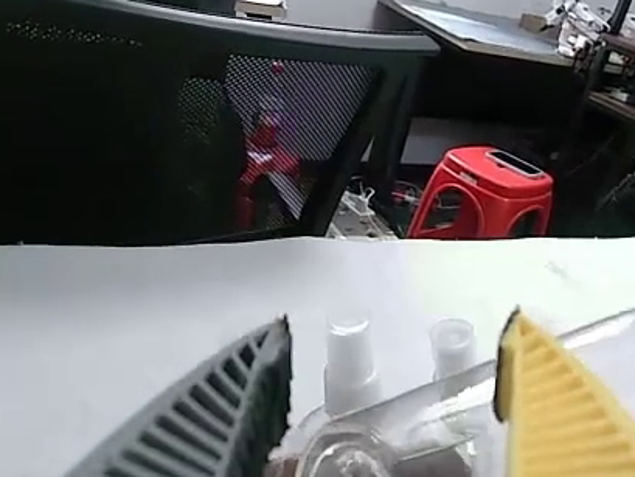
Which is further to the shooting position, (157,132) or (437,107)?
(437,107)

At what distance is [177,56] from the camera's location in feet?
1.69

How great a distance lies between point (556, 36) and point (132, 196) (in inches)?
74.06

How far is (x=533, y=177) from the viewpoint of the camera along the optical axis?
1708 millimetres

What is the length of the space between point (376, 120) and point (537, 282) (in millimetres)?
215

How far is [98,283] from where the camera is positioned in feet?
1.65

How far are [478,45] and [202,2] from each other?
46.67 inches

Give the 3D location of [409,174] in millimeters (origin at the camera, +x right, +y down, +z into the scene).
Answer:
(316, -219, 2391)

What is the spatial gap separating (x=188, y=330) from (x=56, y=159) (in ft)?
0.67

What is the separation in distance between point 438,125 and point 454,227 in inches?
22.95

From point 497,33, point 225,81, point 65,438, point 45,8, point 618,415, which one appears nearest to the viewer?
point 618,415

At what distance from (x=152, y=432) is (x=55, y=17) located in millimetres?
433

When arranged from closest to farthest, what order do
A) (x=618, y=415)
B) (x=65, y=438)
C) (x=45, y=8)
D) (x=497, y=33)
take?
(x=618, y=415)
(x=65, y=438)
(x=45, y=8)
(x=497, y=33)

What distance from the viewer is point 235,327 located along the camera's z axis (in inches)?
19.24

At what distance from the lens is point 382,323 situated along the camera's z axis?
52.7cm

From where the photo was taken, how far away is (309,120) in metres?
0.64

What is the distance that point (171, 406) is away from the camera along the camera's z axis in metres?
0.10

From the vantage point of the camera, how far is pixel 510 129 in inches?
92.78

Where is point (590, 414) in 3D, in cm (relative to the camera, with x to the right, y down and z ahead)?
(4.0, 2.5, 10.2)

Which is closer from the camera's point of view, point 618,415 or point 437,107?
point 618,415

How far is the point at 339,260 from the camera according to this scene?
596mm

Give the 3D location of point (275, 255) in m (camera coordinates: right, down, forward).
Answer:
(-0.035, 0.014, 0.582)

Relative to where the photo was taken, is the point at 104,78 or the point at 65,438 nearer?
the point at 65,438
